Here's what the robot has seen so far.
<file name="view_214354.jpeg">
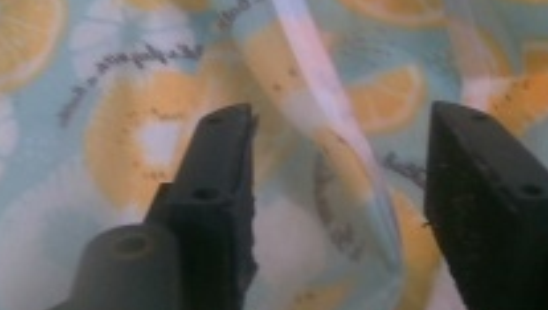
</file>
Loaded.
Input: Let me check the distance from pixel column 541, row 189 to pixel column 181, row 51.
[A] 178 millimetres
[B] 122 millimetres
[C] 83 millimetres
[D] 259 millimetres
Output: B
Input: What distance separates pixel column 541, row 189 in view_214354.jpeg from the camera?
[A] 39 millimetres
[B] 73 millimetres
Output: B
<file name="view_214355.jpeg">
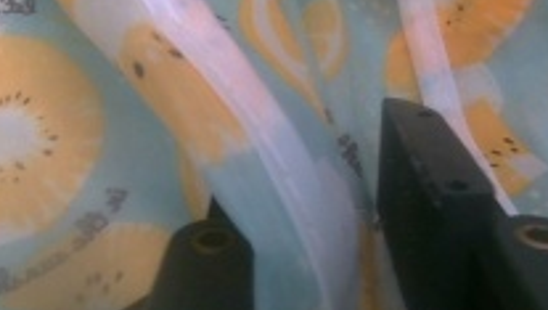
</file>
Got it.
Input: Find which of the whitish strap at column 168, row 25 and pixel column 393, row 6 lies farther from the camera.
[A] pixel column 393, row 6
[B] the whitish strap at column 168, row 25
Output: A
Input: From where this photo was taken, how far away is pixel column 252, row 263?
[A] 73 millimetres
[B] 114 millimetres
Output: A
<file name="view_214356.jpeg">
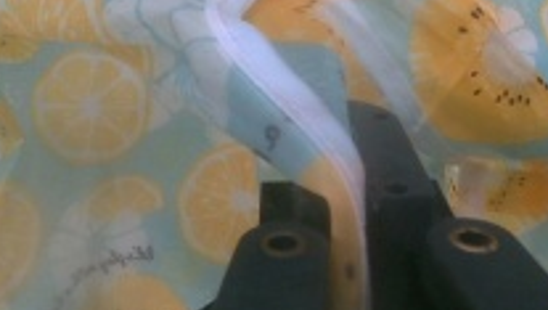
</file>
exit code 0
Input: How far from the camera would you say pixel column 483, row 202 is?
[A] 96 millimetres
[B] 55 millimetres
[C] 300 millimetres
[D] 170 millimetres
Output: D
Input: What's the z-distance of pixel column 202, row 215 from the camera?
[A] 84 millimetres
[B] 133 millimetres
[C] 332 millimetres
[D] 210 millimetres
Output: D
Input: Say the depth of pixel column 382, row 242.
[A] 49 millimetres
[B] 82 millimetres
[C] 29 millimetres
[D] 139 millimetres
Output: B
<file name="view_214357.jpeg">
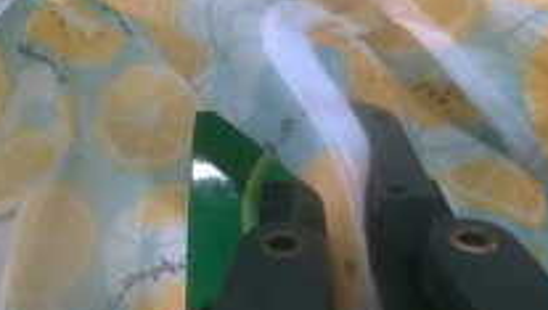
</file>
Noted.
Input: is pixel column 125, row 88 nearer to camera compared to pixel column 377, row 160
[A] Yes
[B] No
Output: B
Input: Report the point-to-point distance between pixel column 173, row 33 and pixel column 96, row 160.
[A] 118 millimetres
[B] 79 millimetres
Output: A
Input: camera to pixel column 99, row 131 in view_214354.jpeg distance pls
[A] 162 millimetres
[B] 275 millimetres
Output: A
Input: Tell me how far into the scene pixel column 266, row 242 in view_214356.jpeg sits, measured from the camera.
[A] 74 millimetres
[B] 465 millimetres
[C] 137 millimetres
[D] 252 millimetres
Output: A
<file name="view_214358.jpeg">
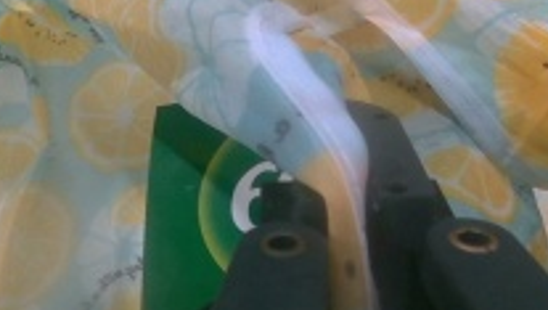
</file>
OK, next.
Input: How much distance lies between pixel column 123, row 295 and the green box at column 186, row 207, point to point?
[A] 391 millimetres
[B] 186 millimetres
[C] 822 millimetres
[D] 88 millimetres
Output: D
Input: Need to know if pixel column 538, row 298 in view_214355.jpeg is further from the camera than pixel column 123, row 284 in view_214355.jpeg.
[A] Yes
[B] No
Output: B
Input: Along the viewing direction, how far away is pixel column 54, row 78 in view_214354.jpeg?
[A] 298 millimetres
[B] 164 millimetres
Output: B
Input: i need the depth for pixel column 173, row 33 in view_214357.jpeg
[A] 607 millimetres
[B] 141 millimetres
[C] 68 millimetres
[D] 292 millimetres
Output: B
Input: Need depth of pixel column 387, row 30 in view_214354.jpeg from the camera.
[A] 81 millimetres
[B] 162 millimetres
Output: B
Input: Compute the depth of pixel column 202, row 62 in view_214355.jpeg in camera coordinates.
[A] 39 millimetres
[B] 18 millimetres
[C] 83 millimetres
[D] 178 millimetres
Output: C
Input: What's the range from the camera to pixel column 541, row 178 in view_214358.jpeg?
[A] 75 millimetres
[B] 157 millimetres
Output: B
